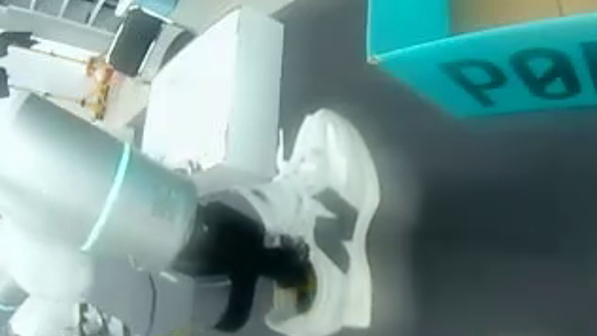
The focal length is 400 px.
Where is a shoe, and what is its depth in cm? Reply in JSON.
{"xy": [320, 202], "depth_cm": 45.8}
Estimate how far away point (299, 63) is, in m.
0.632
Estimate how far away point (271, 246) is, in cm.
38.4
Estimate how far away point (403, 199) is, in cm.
46.5
